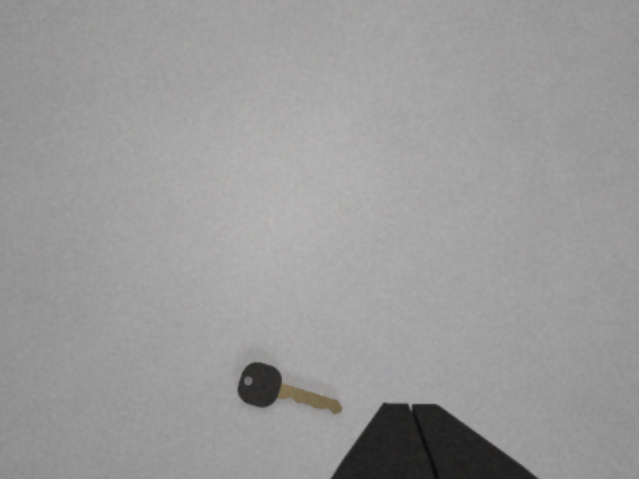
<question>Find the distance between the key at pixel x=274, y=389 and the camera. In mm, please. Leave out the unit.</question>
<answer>225</answer>
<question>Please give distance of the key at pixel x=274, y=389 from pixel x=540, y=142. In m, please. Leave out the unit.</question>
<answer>0.208</answer>
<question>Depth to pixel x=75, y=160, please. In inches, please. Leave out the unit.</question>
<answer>9.8</answer>
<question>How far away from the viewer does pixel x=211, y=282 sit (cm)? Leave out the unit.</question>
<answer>23.8</answer>
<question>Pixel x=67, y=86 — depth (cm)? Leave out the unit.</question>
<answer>25.8</answer>
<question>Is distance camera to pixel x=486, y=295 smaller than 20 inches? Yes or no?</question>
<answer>yes</answer>
